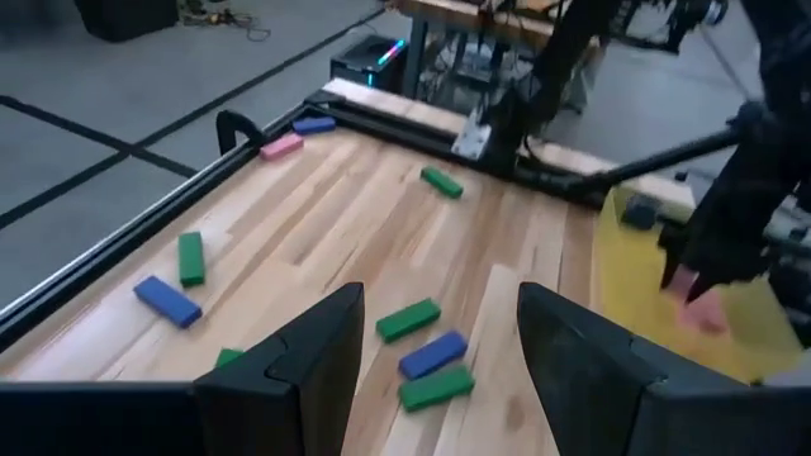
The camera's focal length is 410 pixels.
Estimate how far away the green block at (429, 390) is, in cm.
42.1
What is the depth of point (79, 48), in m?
2.735
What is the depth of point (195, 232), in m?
0.505
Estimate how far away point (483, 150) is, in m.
0.728
